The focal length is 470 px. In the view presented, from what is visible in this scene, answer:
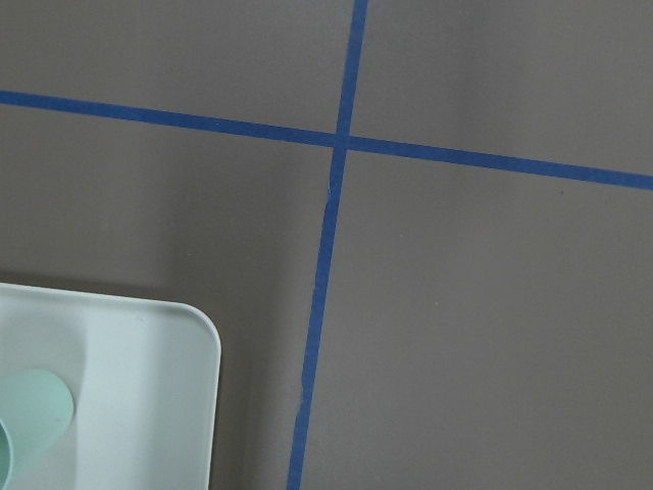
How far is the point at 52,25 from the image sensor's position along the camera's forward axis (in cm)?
35.2

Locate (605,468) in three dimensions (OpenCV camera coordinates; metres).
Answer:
(0.211, 0.170, 0.354)

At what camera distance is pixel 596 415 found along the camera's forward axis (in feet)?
1.156

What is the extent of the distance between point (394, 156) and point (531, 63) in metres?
0.120

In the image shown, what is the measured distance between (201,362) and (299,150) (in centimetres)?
17.6

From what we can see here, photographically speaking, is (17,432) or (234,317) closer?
(17,432)

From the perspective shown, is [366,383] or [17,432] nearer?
[17,432]

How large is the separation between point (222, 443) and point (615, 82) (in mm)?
398

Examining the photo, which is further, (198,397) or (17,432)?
(198,397)

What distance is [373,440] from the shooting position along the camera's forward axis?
0.357 metres

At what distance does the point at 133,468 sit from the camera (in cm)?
35.9

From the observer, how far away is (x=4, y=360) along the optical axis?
0.359 meters

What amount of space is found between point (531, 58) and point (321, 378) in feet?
0.929

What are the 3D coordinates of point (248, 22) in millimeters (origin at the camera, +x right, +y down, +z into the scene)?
(-58, -163, 349)

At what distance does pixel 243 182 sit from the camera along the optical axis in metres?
0.353

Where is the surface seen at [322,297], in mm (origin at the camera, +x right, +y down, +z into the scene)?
(-3, 41, 354)

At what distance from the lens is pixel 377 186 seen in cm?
35.1

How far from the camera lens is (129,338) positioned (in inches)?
14.00

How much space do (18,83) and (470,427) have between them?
16.90 inches

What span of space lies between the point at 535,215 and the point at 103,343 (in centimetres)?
33.7

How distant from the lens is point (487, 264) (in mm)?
350
